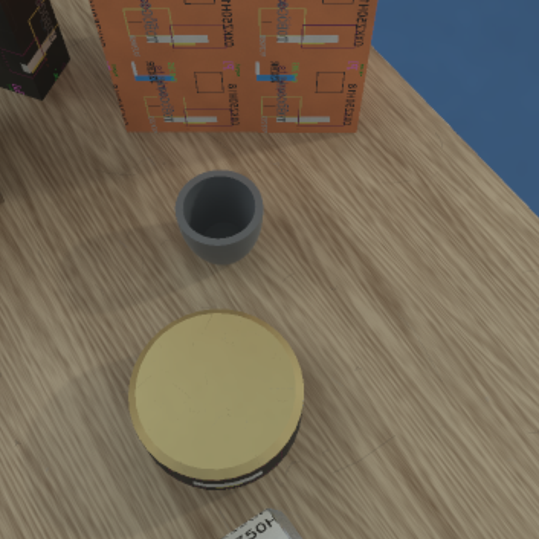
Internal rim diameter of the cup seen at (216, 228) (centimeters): 3.9 cm
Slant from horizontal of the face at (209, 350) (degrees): 0 deg
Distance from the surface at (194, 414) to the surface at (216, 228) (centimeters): 12.3 cm
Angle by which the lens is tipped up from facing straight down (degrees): 26 deg
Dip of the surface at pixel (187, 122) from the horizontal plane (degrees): 90 deg
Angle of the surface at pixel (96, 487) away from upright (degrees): 90 deg
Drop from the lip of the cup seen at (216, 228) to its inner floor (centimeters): 3.8 cm
